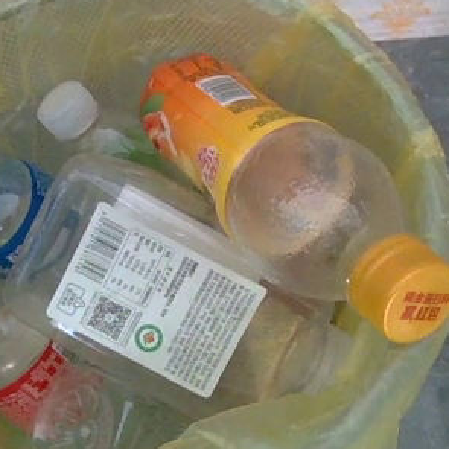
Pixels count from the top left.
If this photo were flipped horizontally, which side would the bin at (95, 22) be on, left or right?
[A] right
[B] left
[A]
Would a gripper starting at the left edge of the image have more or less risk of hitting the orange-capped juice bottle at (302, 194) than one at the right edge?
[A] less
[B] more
[A]
